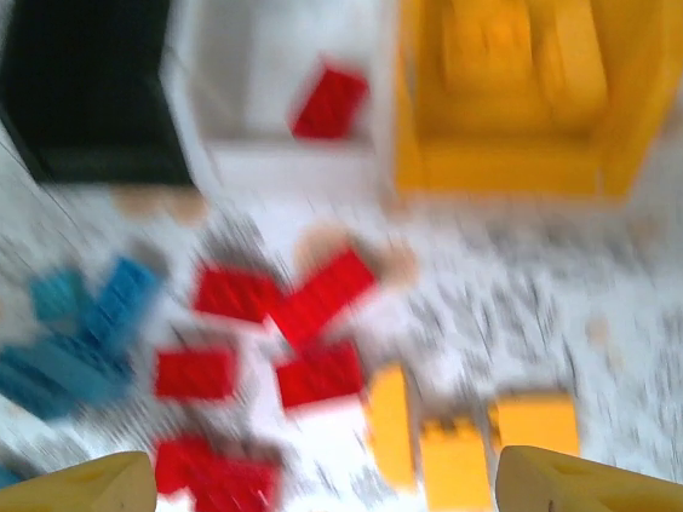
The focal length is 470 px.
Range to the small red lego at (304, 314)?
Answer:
About 28.0 cm.
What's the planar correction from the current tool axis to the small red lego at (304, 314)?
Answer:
0.9 cm left and 5.9 cm down.
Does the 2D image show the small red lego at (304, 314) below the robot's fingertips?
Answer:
No.
